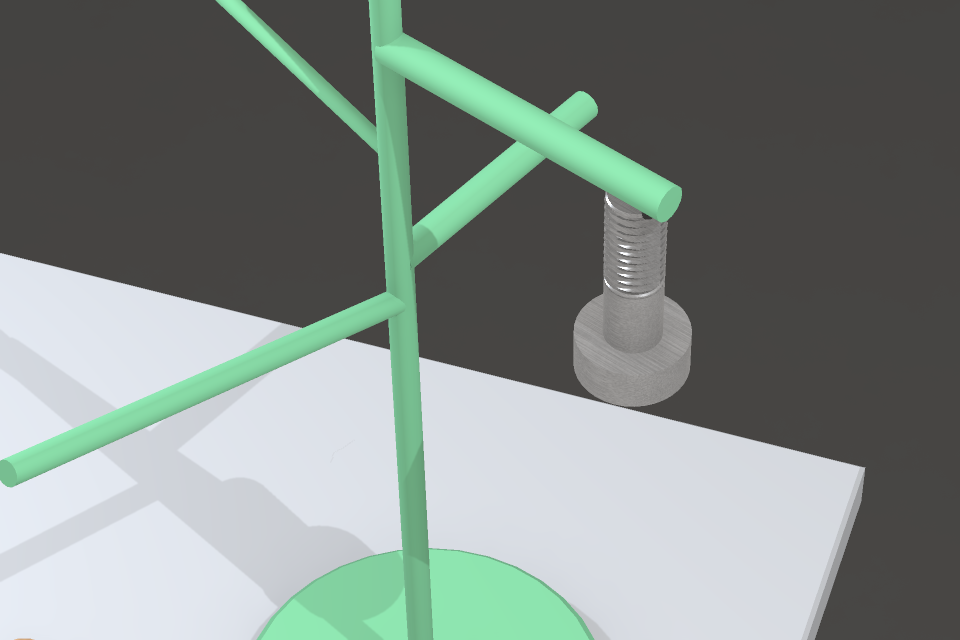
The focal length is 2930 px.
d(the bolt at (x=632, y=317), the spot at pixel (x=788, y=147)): 1.58 m.
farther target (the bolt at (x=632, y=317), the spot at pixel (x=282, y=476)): The spot at pixel (x=282, y=476).
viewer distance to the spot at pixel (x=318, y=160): 2.48 m.
